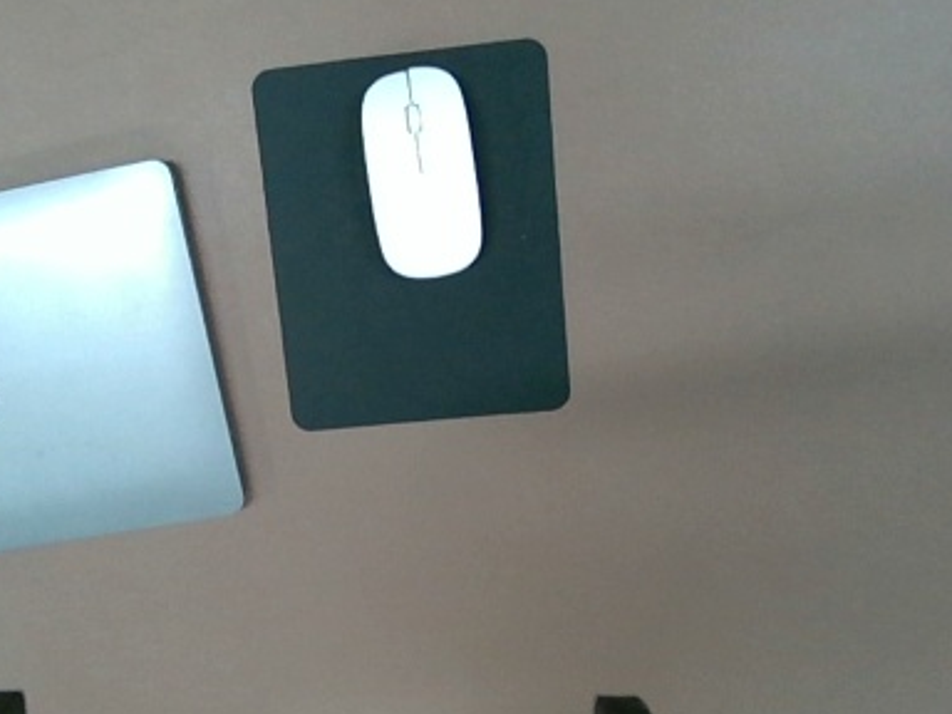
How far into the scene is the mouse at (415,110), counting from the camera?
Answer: 0.513 m
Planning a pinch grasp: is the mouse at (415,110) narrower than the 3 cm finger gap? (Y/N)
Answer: N
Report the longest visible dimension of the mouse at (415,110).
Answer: 0.112 m
